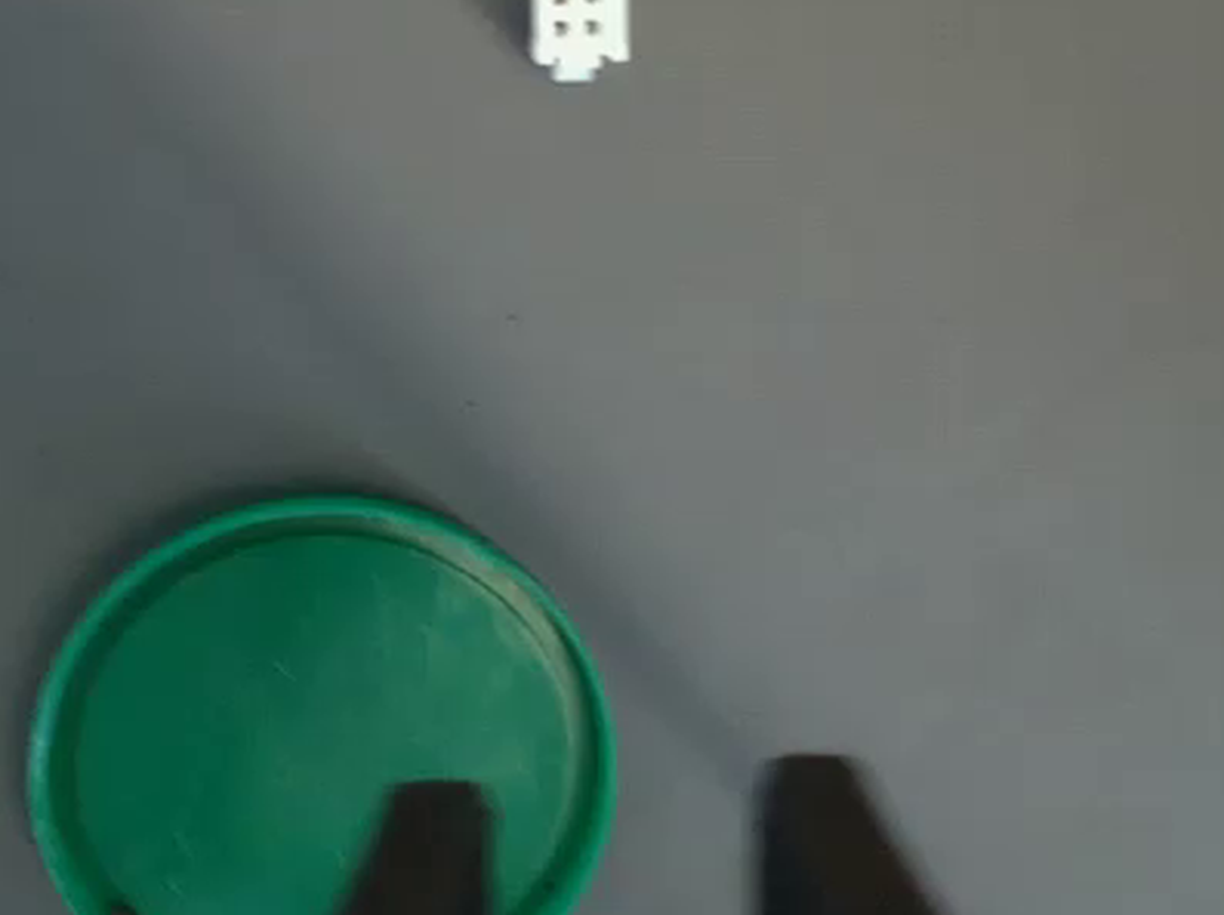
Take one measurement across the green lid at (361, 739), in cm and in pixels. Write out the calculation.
Physical size: about 8.5 cm
Edges: (32, 819), (595, 684)
Size in pixels = sqrt((595 - 32)^2 + (819 - 684)^2) = 579 px
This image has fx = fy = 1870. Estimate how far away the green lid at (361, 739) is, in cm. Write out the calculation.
Distance from the camera = focal length * physical size / size in pixels = 1870 * 8.5 / 579 = 27.5 cm
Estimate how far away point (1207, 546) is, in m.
0.295
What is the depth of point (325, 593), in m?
0.275
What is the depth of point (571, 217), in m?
0.271
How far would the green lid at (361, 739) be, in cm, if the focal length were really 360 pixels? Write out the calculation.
Distance from the camera = focal length * physical size / size in pixels = 360 * 8.5 / 579 = 5.3 cm
